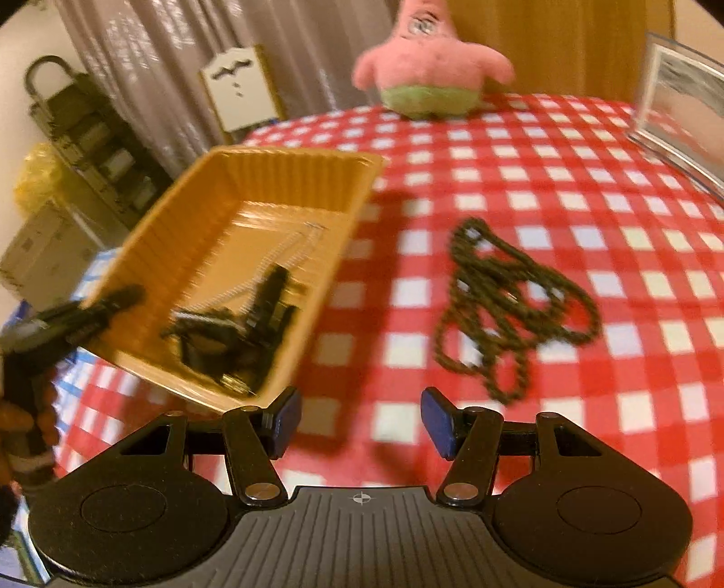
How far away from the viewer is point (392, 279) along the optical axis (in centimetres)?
27.9

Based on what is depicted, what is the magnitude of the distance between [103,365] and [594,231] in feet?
1.763

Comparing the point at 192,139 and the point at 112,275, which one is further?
the point at 192,139

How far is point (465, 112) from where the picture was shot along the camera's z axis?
0.418 m

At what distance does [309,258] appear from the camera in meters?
0.315

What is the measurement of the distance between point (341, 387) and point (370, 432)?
0.040 m

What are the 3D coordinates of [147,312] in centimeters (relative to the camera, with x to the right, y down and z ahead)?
(-20.5, 0.0, 27.8)

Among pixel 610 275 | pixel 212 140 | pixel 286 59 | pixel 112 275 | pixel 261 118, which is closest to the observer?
pixel 610 275

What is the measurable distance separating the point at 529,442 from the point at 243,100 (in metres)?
1.628

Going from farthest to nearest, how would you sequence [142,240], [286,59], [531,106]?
[286,59] → [531,106] → [142,240]

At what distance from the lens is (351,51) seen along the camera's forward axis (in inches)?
42.91

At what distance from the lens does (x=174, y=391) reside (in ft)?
0.579

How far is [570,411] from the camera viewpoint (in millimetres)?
174

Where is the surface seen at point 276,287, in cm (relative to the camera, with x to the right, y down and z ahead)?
(-6.8, -2.0, 26.2)

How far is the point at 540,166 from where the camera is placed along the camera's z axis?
0.321 metres

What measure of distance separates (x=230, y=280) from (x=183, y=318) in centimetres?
8.7

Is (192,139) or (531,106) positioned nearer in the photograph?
(531,106)

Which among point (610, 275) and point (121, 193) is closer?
point (610, 275)

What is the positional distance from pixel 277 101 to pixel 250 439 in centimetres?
153.5

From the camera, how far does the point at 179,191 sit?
0.299m

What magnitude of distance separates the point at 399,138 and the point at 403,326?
1.028 feet

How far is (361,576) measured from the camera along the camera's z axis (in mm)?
38

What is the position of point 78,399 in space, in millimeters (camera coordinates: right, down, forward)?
(-340, 104, 290)
